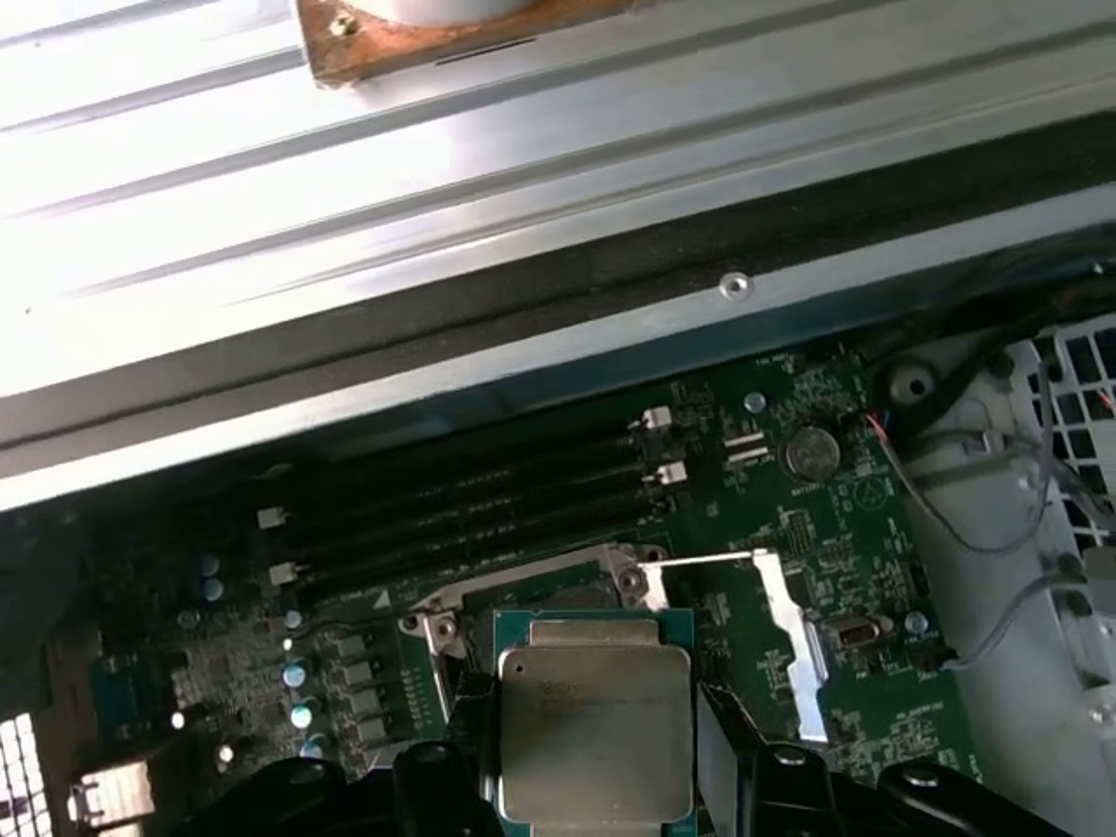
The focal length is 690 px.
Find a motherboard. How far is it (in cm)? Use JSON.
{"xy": [304, 609], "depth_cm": 25.6}
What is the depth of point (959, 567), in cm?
27.1
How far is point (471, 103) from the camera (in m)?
0.295
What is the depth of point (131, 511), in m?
0.250
